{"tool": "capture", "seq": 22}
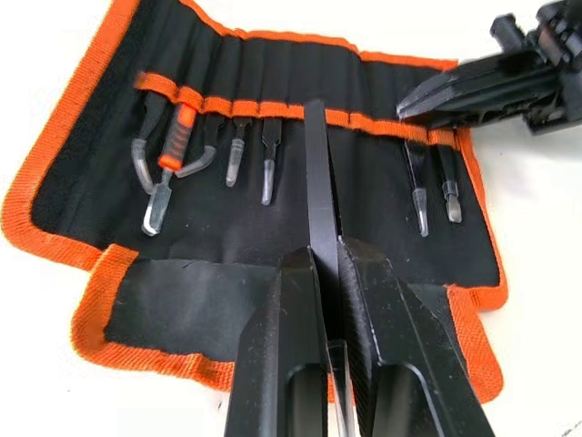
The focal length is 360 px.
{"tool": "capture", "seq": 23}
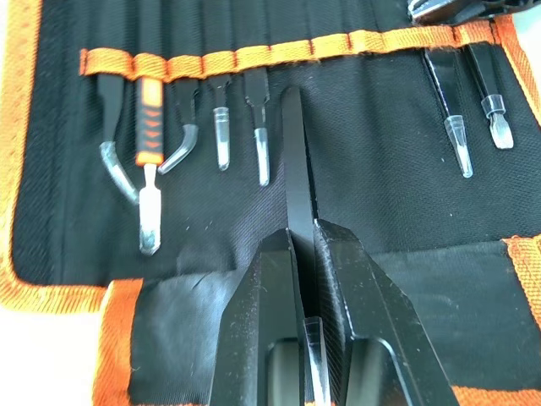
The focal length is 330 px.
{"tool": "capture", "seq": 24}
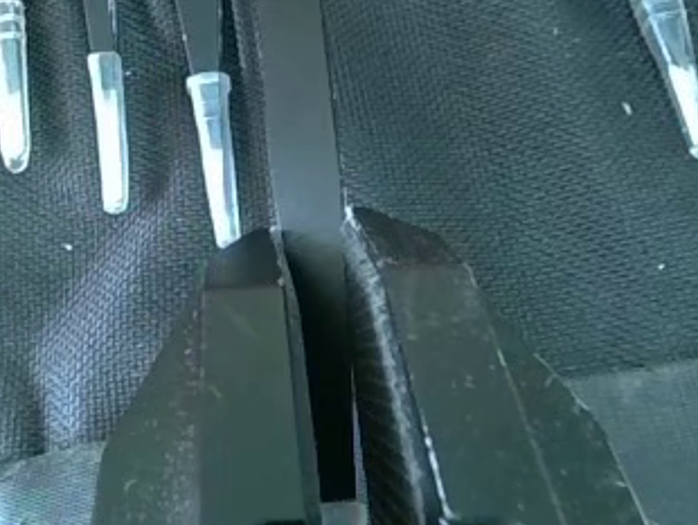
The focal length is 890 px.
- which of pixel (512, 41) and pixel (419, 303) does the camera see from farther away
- Pixel (512, 41).
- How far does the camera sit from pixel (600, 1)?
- It's roughly 4.9 inches from the lens.
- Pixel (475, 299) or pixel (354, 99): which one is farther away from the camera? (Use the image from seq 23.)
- Pixel (354, 99), I'd say.
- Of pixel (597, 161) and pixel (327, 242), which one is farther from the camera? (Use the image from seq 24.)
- Pixel (597, 161) is deeper.
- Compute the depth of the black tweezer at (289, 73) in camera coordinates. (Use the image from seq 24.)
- The depth is 4.4 inches.
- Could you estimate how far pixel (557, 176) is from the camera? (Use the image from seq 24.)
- Somewhere near 4.7 inches.
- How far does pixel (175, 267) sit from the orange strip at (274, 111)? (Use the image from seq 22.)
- 3.7 inches
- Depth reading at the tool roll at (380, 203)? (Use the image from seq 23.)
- I'd estimate 4.8 inches.
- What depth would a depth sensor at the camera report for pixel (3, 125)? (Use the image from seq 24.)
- Depth: 4.6 inches.
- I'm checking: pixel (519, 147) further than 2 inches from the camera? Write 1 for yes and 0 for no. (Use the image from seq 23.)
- 1
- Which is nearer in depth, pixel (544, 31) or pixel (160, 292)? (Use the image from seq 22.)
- The closer one is pixel (160, 292).
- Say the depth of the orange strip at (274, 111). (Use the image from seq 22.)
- About 7.3 inches.
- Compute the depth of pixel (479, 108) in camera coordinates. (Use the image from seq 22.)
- Somewhere near 7.0 inches.
